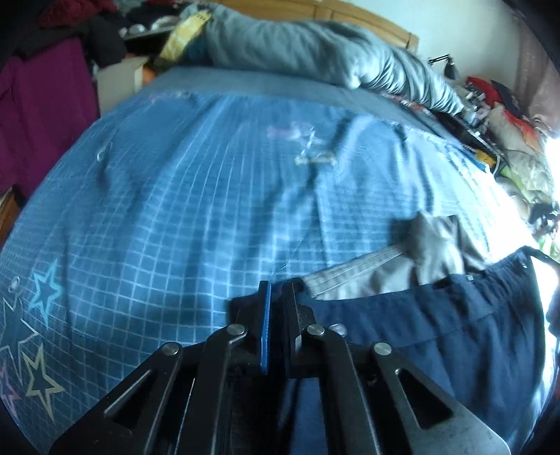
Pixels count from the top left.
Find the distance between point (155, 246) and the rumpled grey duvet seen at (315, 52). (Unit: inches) roughly 34.5 inches
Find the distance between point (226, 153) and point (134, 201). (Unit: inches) roughly 5.3 inches
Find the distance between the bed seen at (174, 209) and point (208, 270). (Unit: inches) roughly 3.0 inches
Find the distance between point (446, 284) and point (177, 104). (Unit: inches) roughly 21.8 inches
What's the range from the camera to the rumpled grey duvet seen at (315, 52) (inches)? roughly 24.0 inches
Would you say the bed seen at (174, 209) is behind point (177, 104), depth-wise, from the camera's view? no
